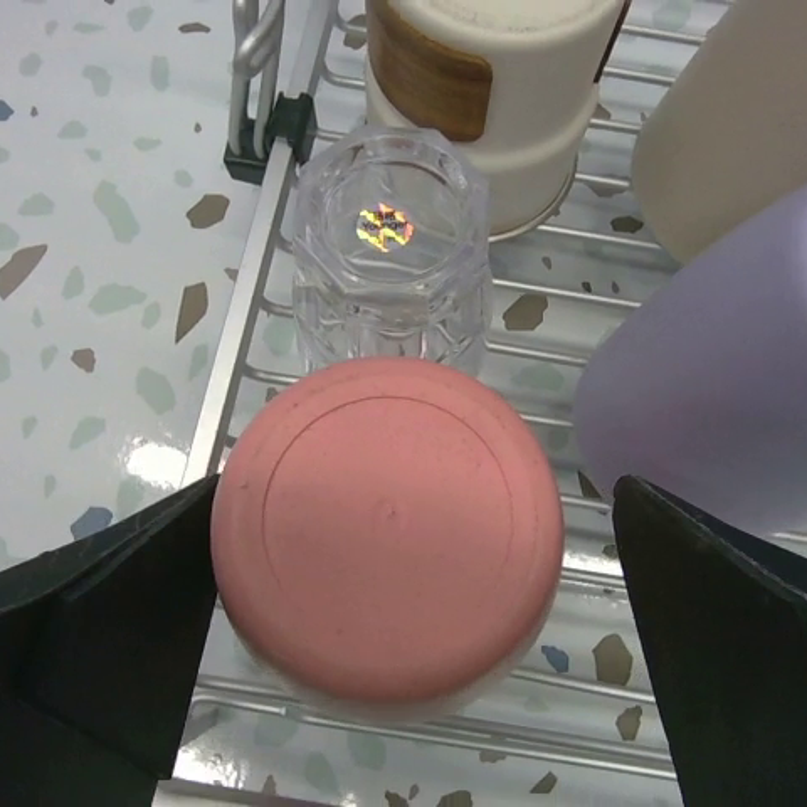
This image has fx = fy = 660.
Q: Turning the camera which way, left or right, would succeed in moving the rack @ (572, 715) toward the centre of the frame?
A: right
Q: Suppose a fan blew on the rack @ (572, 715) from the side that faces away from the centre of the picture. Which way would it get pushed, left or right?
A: left
